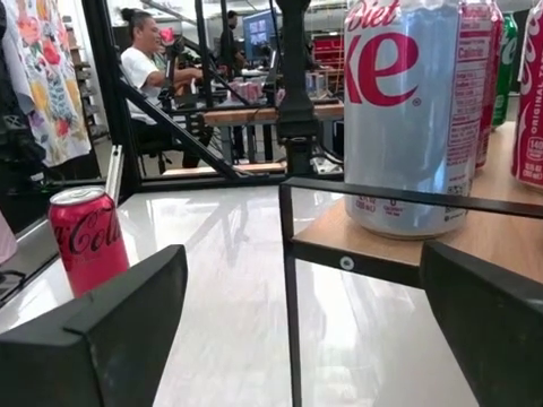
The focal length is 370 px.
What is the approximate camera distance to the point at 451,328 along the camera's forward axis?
0.297 feet

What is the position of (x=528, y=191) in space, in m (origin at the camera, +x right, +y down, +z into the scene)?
(0.169, -0.008, 0.237)

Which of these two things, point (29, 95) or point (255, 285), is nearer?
point (255, 285)

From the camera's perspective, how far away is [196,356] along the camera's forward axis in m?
0.34

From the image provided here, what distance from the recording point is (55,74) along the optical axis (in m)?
3.70

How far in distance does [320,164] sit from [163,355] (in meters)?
0.76

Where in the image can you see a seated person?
(151, 69)

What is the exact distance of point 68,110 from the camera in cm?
379.9

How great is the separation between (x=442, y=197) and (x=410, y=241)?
38 mm

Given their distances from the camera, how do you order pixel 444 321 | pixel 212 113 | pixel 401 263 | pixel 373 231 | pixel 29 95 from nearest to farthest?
1. pixel 444 321
2. pixel 401 263
3. pixel 373 231
4. pixel 212 113
5. pixel 29 95

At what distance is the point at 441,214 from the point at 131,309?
0.15 meters

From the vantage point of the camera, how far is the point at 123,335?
7.1 cm

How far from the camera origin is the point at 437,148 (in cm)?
16.3

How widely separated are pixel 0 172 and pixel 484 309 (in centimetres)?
103.2

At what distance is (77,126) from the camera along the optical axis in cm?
390.9

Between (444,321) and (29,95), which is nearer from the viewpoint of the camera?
(444,321)

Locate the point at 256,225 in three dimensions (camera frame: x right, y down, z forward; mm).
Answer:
(-25, 37, 613)

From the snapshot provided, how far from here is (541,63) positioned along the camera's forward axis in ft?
0.70
